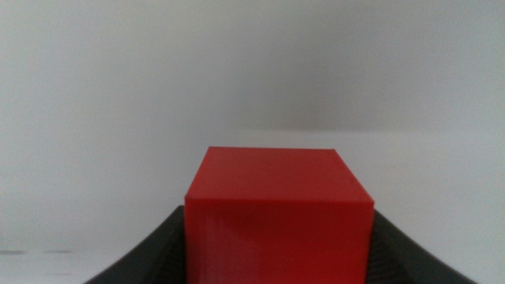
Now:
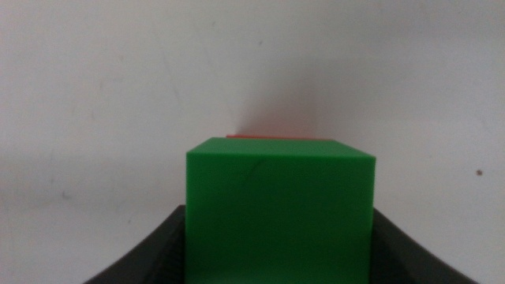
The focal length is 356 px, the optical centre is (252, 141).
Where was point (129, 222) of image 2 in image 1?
out of view
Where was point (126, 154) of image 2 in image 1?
out of view
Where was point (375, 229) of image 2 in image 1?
on the gripper
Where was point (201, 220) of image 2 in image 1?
moved
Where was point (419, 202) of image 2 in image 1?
hidden
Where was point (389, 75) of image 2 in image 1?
[138, 102]
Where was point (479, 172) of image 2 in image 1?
hidden
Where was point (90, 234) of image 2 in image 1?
out of view
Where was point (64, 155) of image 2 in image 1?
out of view
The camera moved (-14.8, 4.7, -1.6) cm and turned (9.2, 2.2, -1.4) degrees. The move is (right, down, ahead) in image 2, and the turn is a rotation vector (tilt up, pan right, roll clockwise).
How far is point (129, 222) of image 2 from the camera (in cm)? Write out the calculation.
Match in image 1: out of view, so can't triangulate
Depth ~ 21.1 cm
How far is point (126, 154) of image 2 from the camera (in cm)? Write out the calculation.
Match in image 1: out of view, so can't triangulate
Depth ~ 21.0 cm
